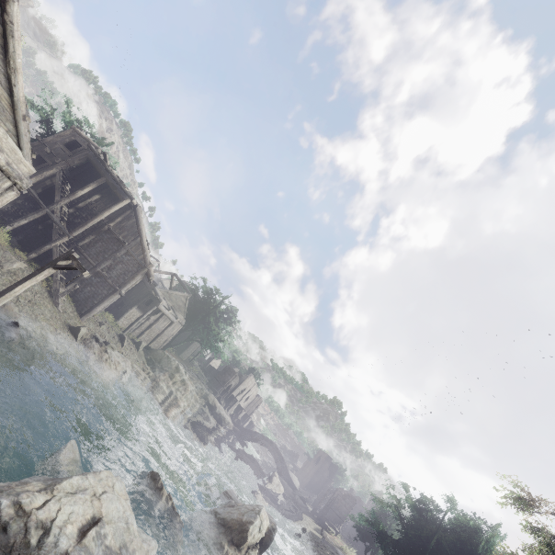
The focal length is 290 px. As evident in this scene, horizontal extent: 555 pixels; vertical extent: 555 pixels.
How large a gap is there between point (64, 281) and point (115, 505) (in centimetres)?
1896

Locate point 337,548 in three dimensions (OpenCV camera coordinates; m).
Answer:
(8.18, 37.21, 39.68)

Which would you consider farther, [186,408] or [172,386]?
[186,408]

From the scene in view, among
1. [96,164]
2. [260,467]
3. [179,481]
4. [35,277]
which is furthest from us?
[260,467]

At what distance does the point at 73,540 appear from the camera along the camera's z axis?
7308 millimetres

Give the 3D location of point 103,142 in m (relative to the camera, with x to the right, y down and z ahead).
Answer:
(-17.70, -13.59, 29.97)

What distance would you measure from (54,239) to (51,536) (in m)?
20.4

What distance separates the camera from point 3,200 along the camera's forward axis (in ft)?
33.7

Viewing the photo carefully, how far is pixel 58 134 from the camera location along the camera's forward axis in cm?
2290

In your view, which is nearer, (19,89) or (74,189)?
(19,89)

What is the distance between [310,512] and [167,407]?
3638cm

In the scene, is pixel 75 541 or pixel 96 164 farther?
pixel 96 164

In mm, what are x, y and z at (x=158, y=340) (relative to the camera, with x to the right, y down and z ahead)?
(-16111, 8527, 39344)

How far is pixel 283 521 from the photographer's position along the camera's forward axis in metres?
32.3

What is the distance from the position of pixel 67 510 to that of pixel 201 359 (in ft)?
228

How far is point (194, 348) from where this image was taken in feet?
183

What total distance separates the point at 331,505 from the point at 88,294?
52.0 metres

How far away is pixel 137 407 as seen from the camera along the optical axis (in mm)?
23868

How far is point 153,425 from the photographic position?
80.5ft

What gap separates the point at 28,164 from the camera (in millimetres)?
10371

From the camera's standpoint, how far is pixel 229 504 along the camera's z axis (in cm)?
1904

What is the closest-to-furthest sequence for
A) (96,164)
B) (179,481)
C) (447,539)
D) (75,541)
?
(75,541)
(179,481)
(96,164)
(447,539)

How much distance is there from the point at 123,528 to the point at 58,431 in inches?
245
